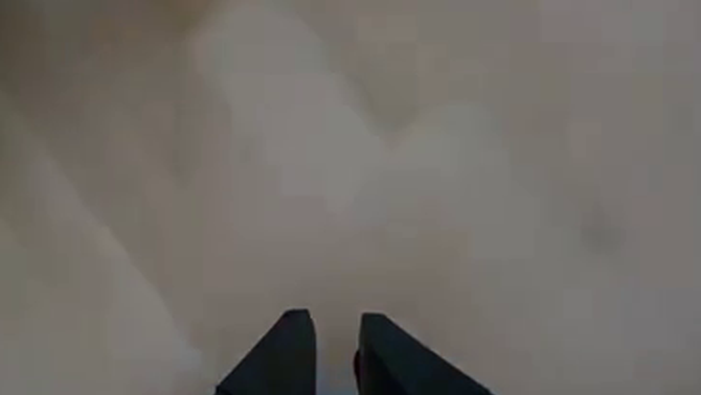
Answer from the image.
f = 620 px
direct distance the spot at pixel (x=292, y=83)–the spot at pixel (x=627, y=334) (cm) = 17.7
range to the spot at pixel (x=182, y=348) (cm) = 28.4
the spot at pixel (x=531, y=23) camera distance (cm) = 27.6
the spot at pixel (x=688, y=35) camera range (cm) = 27.2
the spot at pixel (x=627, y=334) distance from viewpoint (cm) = 27.0
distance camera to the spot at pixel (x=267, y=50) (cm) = 28.4
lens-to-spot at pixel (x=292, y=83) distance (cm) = 28.3
